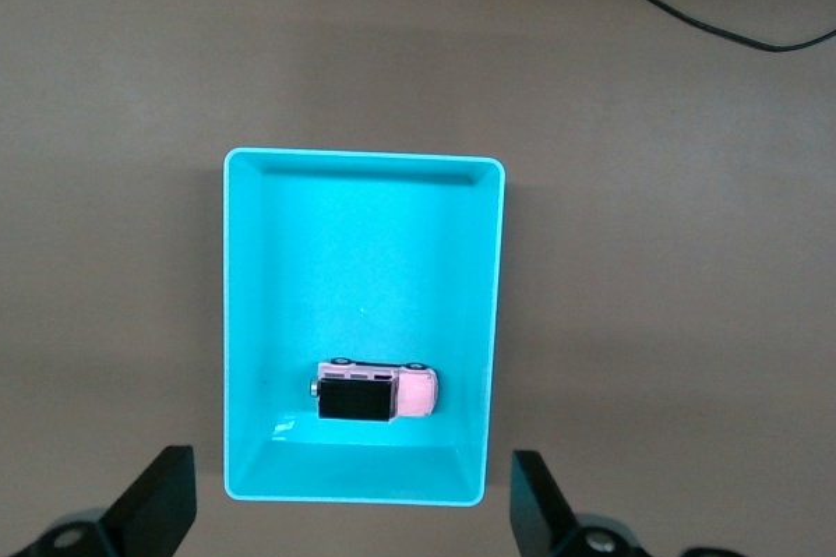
How far is the bin at (360, 159) displaced vertically from the end effector's aim, in the end effector frame?
A) up 4.5 inches
B) down 4.5 inches
A) up 4.5 inches
Please say distance from gripper finger tip until the jeep at (374, 392).
A) 27.5 inches
B) 92.8 inches
C) 14.9 inches
D) 50.5 inches
C) 14.9 inches
What distance along the pointing axis separates the jaws from the bin at (360, 159)?
A) 24.7 inches
B) 13.2 inches
C) 7.1 inches
D) 3.8 inches
B) 13.2 inches
